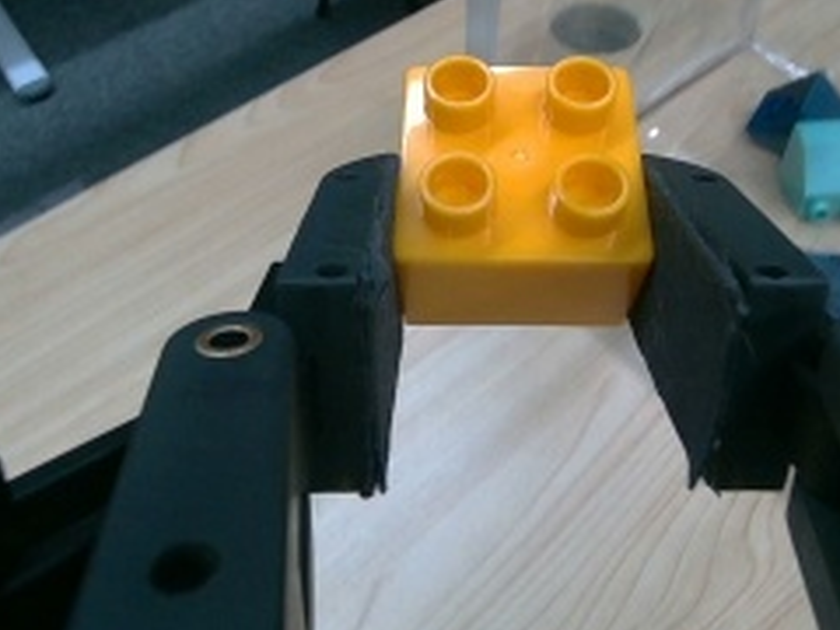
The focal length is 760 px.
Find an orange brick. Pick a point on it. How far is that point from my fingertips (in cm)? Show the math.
Where the fingertips would meet: pixel (506, 216), depth ≈ 10.8 cm
Orange brick: pixel (519, 197), depth ≈ 10.4 cm
Forward = object depth − fingertip depth = 10.4 − 10.8 = -0.4 cm
Right of the fingertips ≈ 0.2 cm
Down from the fingertips ≈ -0.2 cm
Straight-line distance = √(forward² + right² + down²) = √((-0.4)² + 0.2² + (-0.2)²) = 0.5 cm
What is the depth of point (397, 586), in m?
0.249
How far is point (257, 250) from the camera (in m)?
0.345
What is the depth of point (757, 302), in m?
0.077
